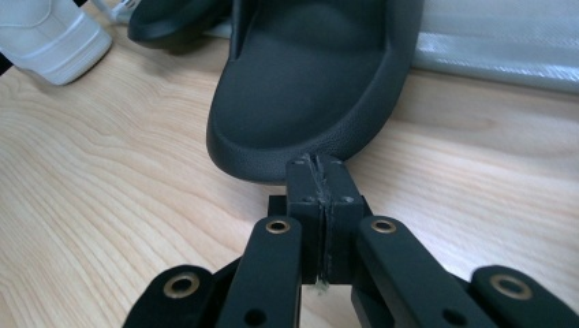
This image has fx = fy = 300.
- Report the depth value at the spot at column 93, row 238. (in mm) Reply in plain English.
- From the viewpoint of this photo, the spot at column 93, row 238 is 186 mm away.
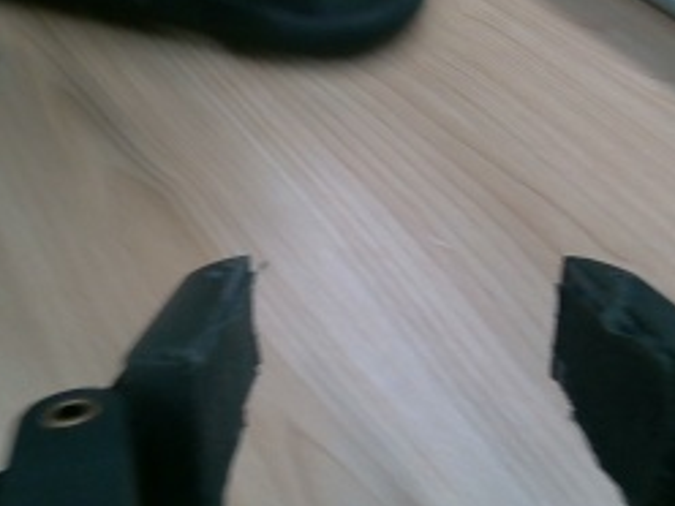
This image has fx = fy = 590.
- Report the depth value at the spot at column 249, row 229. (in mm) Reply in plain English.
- From the viewpoint of this photo, the spot at column 249, row 229 is 219 mm away.
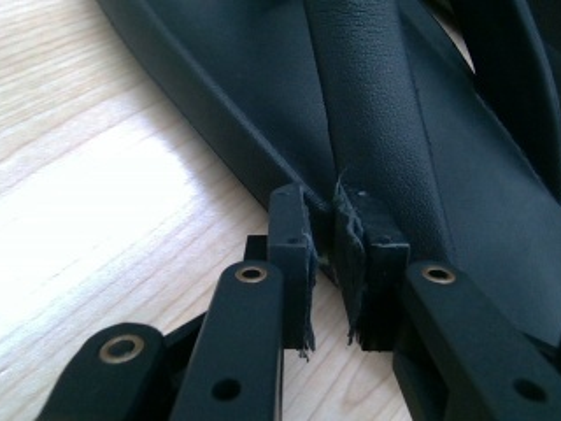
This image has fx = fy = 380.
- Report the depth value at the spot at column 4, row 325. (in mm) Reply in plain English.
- From the viewpoint of this photo, the spot at column 4, row 325 is 99 mm away.
